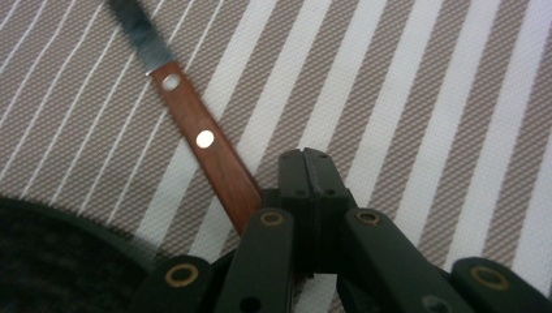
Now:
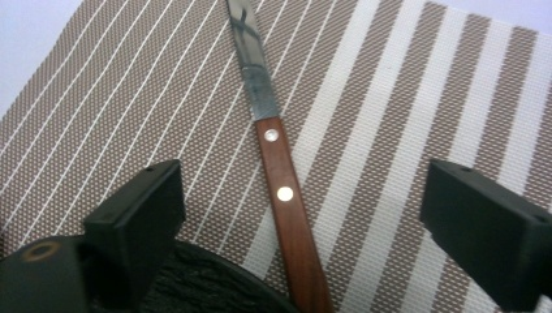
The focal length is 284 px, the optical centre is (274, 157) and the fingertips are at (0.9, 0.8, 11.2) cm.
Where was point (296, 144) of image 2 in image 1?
[208, 88]
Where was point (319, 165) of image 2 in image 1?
[240, 108]
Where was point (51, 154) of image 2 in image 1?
out of view
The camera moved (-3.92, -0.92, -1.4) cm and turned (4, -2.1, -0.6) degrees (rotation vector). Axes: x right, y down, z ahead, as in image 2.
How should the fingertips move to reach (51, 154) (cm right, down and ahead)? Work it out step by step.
In image 1: out of view, so can't triangulate
Estimated depth ≈ 14.4 cm
Right of the camera ≈ -11.5 cm
Down from the camera ≈ -0.1 cm
From the fingertips = (right, down, depth) - fingertips = (-11.5, -0.1, 14.4) - (0.9, 0.8, 11.2) = (-12.4, -0.9, 3.2) cm
Would the fingertips close on that exact spot? no
